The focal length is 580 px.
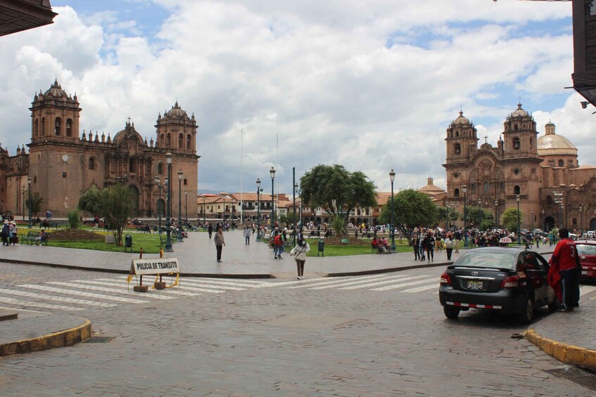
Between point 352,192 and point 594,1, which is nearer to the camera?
point 594,1

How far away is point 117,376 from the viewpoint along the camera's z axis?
6680 millimetres

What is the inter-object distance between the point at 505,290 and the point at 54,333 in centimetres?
734

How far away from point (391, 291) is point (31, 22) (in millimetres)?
10573

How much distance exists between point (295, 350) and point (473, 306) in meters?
3.82

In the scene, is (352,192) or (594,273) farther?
(352,192)

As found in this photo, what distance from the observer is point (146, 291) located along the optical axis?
48.9ft

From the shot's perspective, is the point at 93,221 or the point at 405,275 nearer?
the point at 405,275

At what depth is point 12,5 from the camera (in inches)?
340

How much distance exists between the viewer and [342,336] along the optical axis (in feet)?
30.3

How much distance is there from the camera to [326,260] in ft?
89.2

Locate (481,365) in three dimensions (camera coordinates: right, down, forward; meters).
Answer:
(2.33, 2.12, 7.39)

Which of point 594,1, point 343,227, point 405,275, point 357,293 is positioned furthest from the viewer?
point 343,227

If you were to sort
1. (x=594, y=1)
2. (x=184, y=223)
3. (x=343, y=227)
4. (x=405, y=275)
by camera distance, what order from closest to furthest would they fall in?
(x=594, y=1) < (x=405, y=275) < (x=343, y=227) < (x=184, y=223)

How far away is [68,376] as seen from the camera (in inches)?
264

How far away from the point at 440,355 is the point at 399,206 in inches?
1845

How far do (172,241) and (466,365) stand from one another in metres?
35.1

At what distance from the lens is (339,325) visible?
33.5 feet

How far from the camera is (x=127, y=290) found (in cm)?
1524

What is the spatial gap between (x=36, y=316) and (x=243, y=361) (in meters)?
4.70

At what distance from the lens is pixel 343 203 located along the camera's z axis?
172 feet

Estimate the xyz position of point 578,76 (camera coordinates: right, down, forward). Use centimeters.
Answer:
(506, -221, 1051)

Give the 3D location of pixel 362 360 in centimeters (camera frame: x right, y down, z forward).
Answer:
(83, 211, 757)
